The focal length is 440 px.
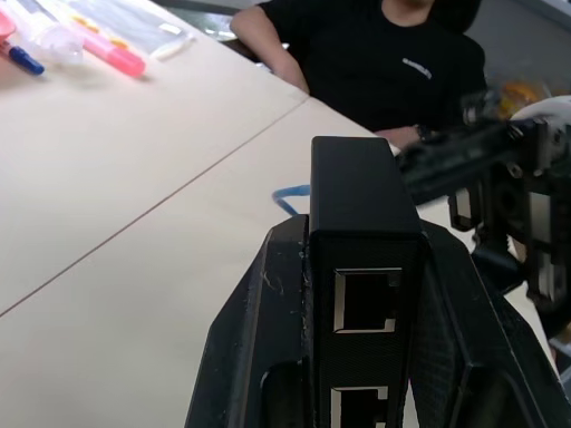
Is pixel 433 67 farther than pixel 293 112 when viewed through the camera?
Yes

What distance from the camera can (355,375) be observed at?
0.273ft

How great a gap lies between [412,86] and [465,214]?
910 millimetres

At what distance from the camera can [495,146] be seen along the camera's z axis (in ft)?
0.468

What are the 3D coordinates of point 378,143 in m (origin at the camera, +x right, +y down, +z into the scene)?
(0.023, -0.018, 0.108)

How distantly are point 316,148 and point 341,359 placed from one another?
48 mm

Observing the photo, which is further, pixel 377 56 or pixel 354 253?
pixel 377 56

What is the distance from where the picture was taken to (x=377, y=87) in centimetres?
101.2

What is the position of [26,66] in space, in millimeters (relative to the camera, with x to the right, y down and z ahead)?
(-239, -137, 412)

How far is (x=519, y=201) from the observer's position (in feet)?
0.504

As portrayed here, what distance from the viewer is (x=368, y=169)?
0.095 metres

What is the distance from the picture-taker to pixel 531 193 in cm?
14.8

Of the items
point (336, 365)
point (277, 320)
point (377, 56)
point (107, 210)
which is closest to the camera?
point (277, 320)

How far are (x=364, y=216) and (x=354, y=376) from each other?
3.1 cm

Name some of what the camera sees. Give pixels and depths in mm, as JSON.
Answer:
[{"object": "person", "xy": [398, 41], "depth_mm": 1019}, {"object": "box", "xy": [359, 207], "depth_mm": 81}]

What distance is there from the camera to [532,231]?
15.2 centimetres

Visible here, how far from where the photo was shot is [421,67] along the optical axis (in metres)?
1.011

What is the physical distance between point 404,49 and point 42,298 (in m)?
0.978
